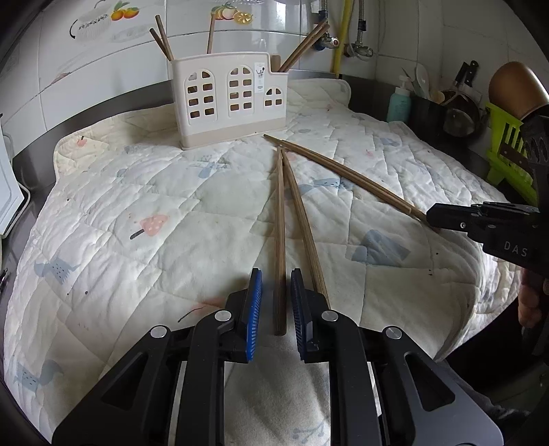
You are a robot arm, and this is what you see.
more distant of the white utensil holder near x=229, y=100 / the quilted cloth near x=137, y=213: The white utensil holder.
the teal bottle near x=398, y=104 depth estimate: 45.5cm.
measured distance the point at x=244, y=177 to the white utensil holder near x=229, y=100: 15.0cm.
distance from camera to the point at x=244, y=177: 21.9cm.
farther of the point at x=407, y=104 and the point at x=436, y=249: The point at x=407, y=104.
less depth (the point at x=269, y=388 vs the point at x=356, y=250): The point at x=269, y=388.
